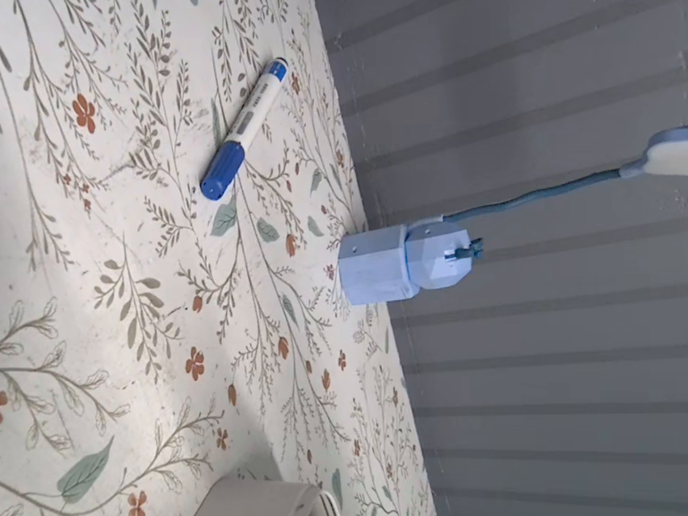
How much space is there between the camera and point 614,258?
0.58 metres

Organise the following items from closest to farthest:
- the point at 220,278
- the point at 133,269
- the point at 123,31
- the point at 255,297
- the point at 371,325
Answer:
the point at 133,269 → the point at 123,31 → the point at 220,278 → the point at 255,297 → the point at 371,325

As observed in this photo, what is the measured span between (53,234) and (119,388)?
0.07 m

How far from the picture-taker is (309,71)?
492 millimetres

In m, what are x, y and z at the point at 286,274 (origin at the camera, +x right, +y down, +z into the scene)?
(-0.043, 0.012, 0.395)

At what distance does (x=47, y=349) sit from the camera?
0.611ft

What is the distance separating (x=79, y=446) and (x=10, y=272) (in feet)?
0.23

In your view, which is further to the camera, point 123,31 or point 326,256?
point 326,256

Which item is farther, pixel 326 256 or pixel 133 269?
pixel 326 256

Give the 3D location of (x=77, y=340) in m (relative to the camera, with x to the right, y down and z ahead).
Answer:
(-0.107, 0.030, 0.201)

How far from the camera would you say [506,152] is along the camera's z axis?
0.57 metres

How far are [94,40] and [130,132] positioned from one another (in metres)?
0.04

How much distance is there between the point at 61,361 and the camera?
19.1cm

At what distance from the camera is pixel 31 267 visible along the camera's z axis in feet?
0.61

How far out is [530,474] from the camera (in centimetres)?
67.8

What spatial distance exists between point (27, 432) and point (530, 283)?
0.52m

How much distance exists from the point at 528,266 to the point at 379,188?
158 mm

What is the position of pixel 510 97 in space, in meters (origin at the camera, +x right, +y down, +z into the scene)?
(0.132, -0.125, 0.558)

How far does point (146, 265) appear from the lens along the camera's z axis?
0.826 feet

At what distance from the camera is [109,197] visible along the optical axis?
23.5cm

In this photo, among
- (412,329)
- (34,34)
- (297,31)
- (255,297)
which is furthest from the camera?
(412,329)

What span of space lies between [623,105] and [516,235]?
0.12 metres

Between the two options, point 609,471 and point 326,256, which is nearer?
point 326,256
